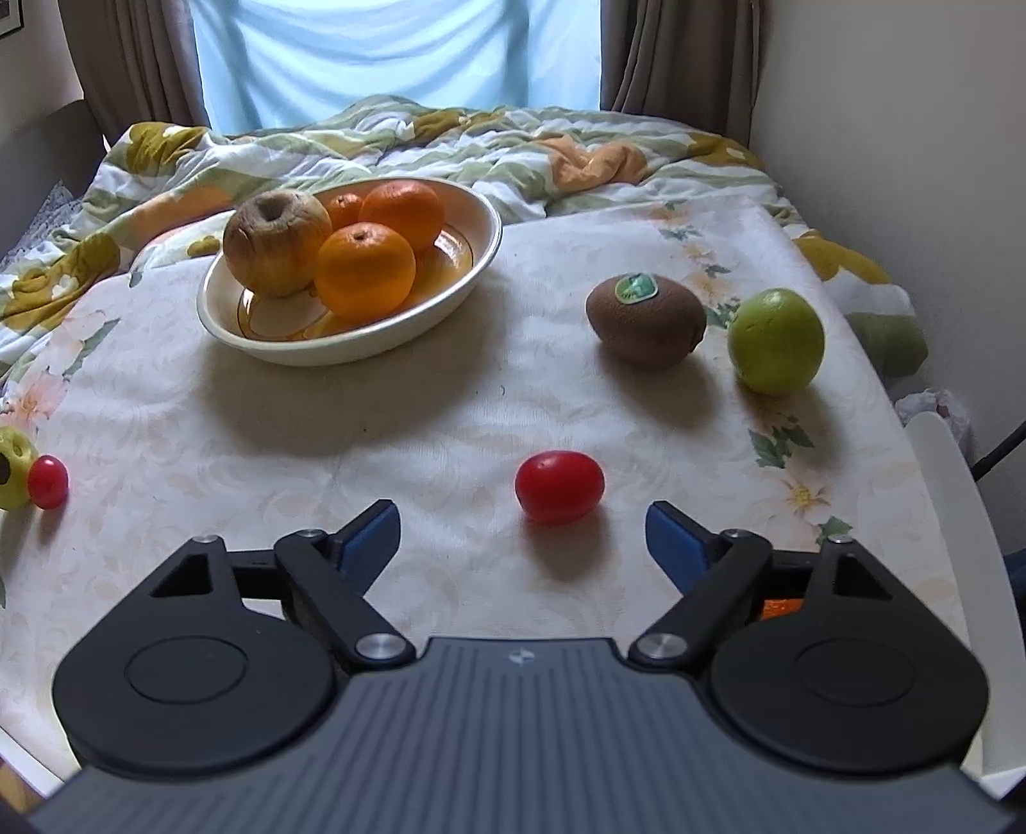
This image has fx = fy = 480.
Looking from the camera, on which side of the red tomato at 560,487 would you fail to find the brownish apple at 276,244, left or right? right
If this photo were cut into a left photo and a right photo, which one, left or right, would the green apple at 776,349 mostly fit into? right
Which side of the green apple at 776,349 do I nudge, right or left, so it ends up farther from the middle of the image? left
